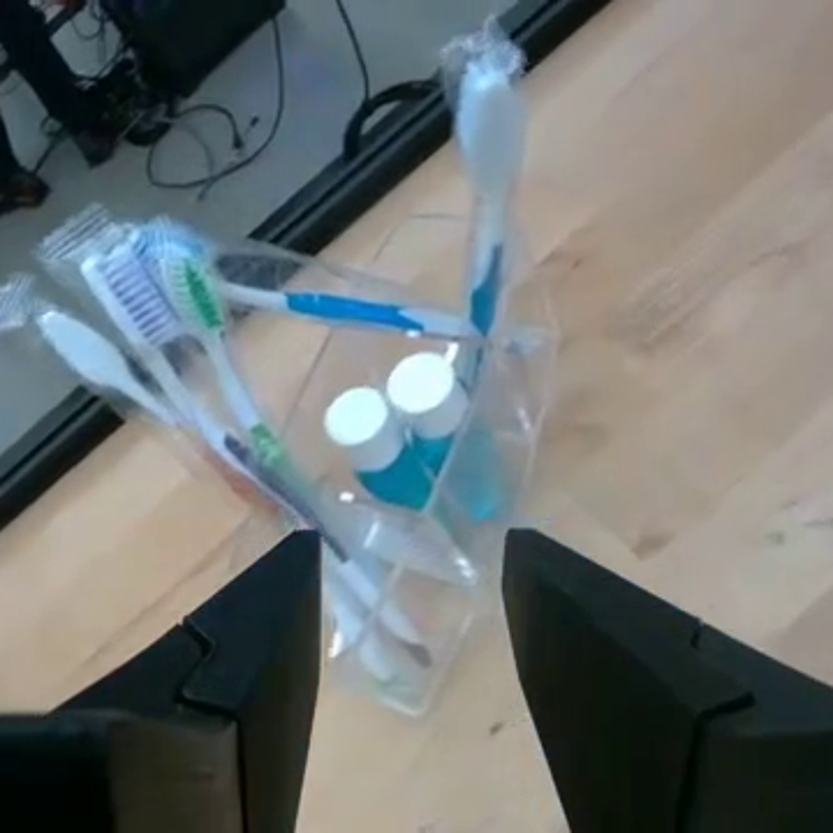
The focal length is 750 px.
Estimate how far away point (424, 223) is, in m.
0.409
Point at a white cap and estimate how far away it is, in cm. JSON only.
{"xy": [429, 396], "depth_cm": 23.8}
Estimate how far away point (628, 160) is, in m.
0.373
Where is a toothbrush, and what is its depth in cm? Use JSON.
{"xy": [489, 102], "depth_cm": 17.8}
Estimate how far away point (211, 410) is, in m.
0.238
